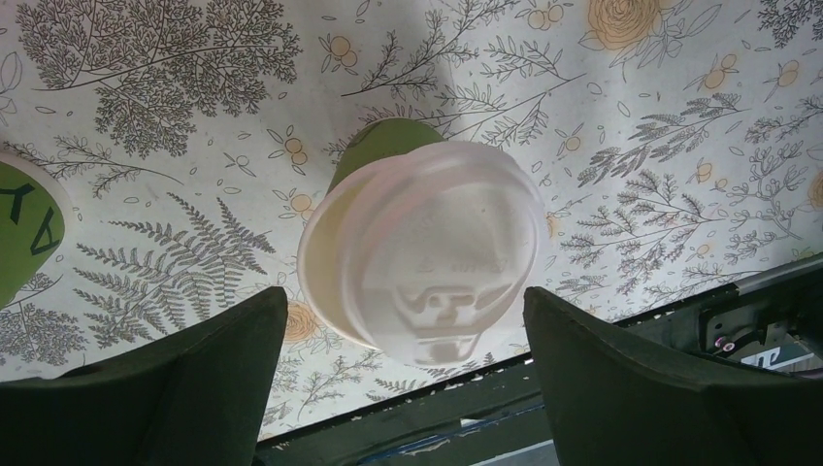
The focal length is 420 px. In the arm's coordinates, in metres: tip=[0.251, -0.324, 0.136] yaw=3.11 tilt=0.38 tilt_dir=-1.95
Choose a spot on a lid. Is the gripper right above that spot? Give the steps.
Lid: at (438, 238)
Where the gripper would land: (407, 289)
Gap right in the image ≈ 0.010 m
Gap up in the image ≈ 0.020 m
Image right, in the arm's axes = (cos(yaw), sin(yaw)) = (cos(3.11), sin(3.11)) = (-1.000, 0.032)
Image up, in the arm's axes = (-sin(yaw), cos(yaw)) = (-0.032, -1.000)
Move = gap right × image right + gap up × image up = 0.010 × (-1.000, 0.032) + 0.020 × (-0.032, -1.000) = (-0.011, -0.020) m
Target = tip + move = (0.251, -0.324) + (-0.011, -0.020) = (0.240, -0.344) m
Distance to move = √((-0.011)² + (-0.020)²) = 0.023 m
Lined up (within 0.02 m)? 0.023 ≥ 0.02, so no
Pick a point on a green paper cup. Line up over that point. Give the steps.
Green paper cup: at (35, 204)
Where the gripper would land: (407, 289)
Gap right in the image ≈ -0.183 m
Gap up in the image ≈ -0.001 m
Image right, in the arm's axes = (cos(yaw), sin(yaw)) = (cos(3.11), sin(3.11)) = (-1.000, 0.032)
Image up, in the arm's axes = (-sin(yaw), cos(yaw)) = (-0.032, -1.000)
Move = gap right × image right + gap up × image up = -0.183 × (-1.000, 0.032) + (-0.001) × (-0.032, -1.000) = (0.183, -0.005) m
Target = tip + move = (0.251, -0.324) + (0.183, -0.005) = (0.434, -0.329) m
Distance to move = √(0.183² + (-0.005)²) = 0.183 m
Lined up already (within 0.02 m)? 0.183 ≥ 0.02, so no
